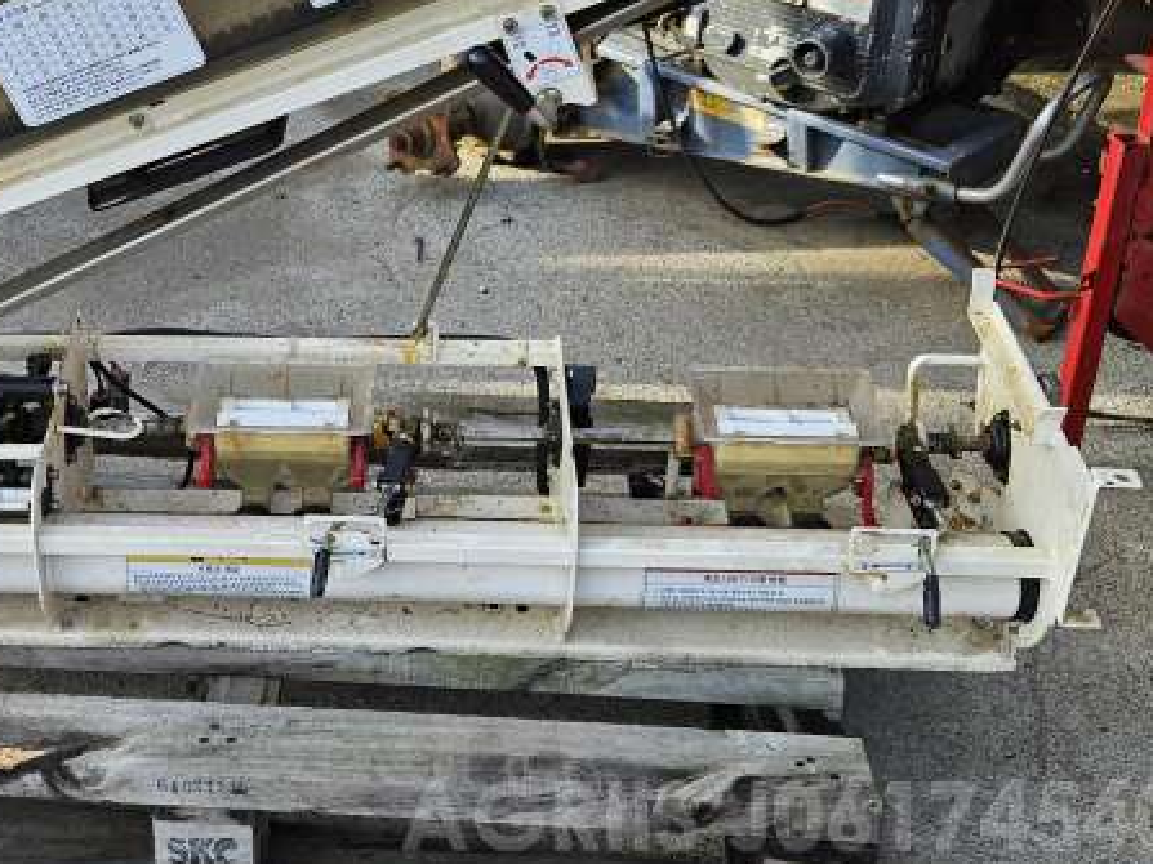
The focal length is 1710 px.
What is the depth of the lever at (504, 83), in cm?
169.7
